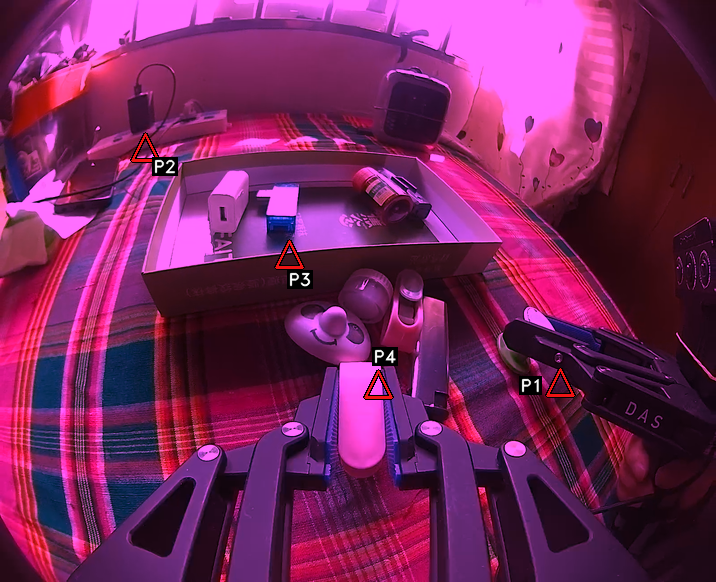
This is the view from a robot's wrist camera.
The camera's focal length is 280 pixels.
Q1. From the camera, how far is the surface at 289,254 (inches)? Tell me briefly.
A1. Looks like 5.2 inches.

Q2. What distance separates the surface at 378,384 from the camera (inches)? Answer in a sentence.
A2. It's about 4.4 inches away.

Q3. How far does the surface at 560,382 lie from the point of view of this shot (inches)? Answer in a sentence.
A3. I'd say 6.3 inches.

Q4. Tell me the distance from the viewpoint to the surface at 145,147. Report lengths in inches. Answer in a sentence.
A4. It's 11.1 inches away.

